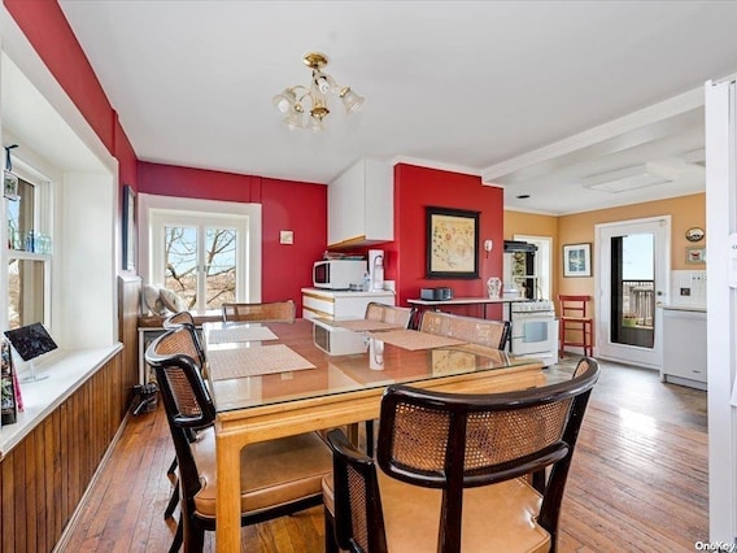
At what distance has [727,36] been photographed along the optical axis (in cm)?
190

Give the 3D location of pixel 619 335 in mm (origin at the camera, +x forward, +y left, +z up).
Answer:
(5459, -3642, -861)

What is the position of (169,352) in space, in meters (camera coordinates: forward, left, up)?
(1.23, 0.69, -0.26)

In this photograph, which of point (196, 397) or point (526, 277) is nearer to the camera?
point (196, 397)

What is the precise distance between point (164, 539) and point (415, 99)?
110 inches

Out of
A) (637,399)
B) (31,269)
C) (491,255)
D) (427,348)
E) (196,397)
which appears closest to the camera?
(196,397)

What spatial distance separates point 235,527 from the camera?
2.88 ft

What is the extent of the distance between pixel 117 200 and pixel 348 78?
1780 millimetres

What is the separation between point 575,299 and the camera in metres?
5.94

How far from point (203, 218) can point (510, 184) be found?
143 inches

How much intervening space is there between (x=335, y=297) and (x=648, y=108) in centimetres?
283

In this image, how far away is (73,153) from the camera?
6.28 feet

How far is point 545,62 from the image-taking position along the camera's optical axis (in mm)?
2086

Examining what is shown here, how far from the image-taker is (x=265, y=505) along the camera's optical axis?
3.44ft

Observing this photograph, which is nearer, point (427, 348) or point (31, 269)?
point (427, 348)

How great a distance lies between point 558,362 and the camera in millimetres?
5083

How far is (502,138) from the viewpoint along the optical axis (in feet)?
10.6

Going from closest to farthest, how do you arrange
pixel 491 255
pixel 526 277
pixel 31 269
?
pixel 31 269 → pixel 491 255 → pixel 526 277

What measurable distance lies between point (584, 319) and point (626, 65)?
433 centimetres

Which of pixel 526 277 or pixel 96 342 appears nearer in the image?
pixel 96 342

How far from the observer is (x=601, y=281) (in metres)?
5.68

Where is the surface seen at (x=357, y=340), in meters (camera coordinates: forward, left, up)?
(1.79, 0.06, -0.32)

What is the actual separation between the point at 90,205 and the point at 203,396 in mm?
2041
